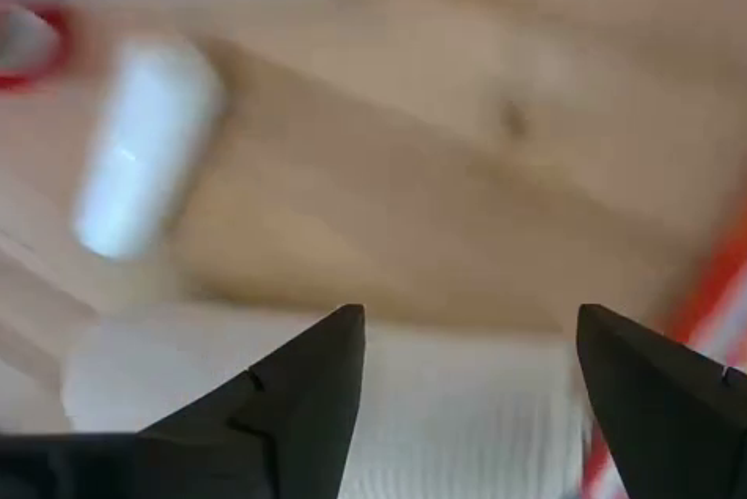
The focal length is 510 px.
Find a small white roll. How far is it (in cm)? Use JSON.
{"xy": [165, 95], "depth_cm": 14.8}
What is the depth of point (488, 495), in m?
0.140
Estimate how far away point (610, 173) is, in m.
0.127
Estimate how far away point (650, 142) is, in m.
0.121
